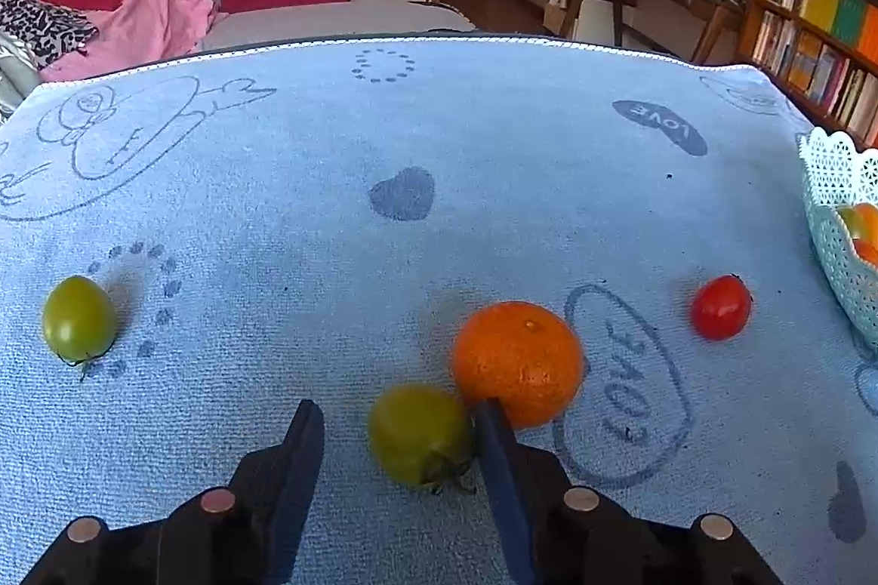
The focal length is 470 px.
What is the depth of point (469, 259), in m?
0.18
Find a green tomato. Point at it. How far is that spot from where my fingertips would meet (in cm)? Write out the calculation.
Where the fingertips would meet: pixel (398, 414), depth ≈ 13.1 cm
Green tomato: pixel (420, 433), depth ≈ 11.5 cm
Forward = object depth - fingertip depth = 11.5 - 13.1 = -1.6 cm
Right of the fingertips ≈ 0.6 cm
Down from the fingertips ≈ 0.1 cm
Straight-line distance = sqrt(forward^2 + right^2 + down^2) = sqrt((-1.6)^2 + 0.6^2 + 0.1^2) = 1.7 cm
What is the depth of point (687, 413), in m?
0.14
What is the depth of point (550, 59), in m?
0.35
